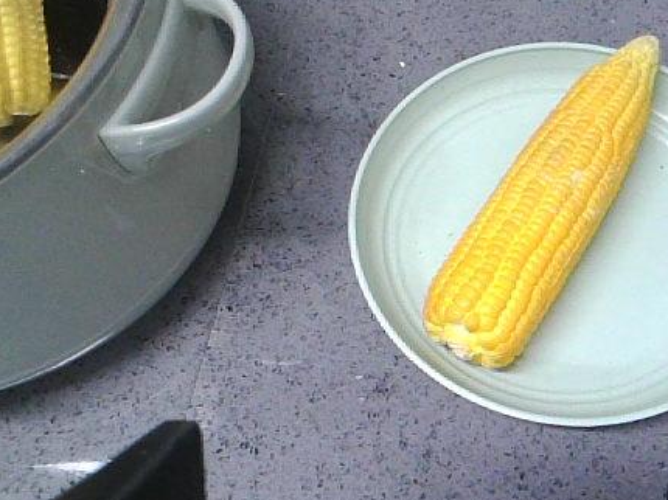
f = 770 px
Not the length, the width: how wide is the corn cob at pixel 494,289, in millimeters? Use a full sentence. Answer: The physical width of the corn cob at pixel 494,289 comes out to 45 millimeters.
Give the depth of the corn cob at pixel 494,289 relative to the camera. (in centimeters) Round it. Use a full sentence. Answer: The range from the camera to the corn cob at pixel 494,289 is 31 centimeters.
